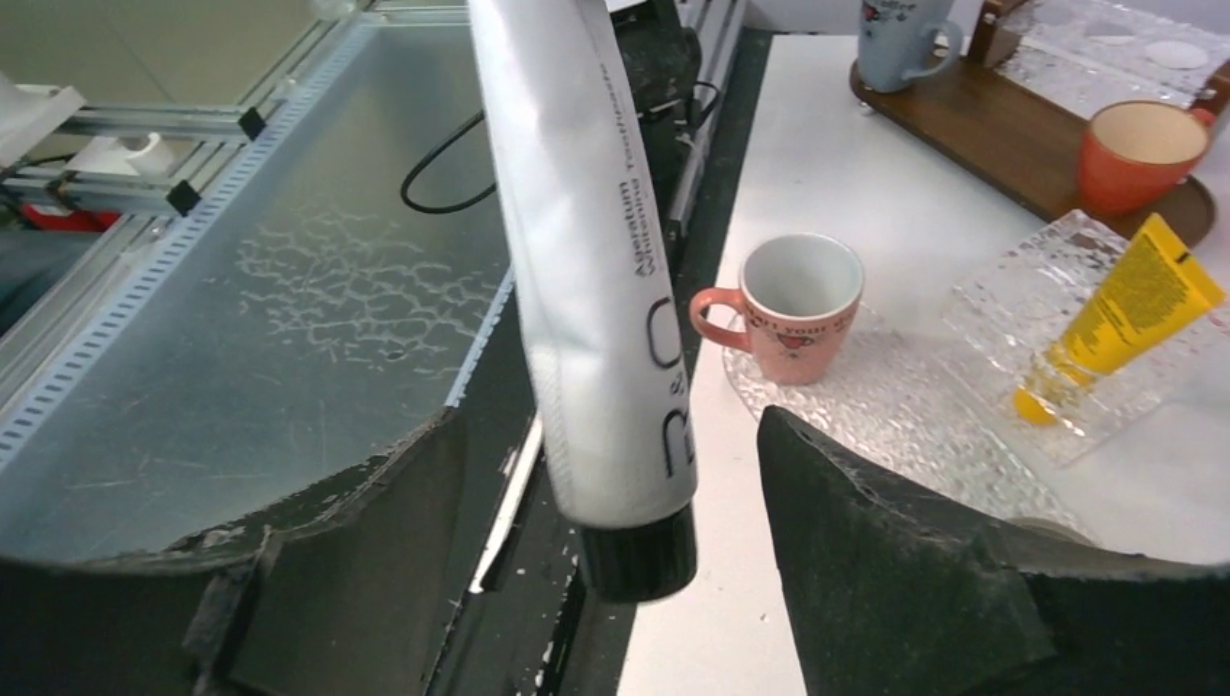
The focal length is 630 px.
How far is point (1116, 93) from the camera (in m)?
0.488
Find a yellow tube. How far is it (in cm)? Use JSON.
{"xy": [1155, 293], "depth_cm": 26.9}
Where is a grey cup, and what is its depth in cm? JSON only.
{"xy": [911, 28], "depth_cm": 47.8}
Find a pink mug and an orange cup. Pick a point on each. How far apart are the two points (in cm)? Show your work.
Pink mug: at (797, 296), depth ≈ 39.1 cm
Orange cup: at (1146, 144), depth ≈ 39.0 cm
Gap in the image plane ≈ 24.1 cm
Depth gap = 39.1 - 39.0 = 0.1 cm
Total distance = sqrt(gap in the image plane^2 + depth gap^2) = sqrt(24.1^2 + 0.1^2) = 24.1 cm
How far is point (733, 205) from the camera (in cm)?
52.9
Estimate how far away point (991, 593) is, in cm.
5.8
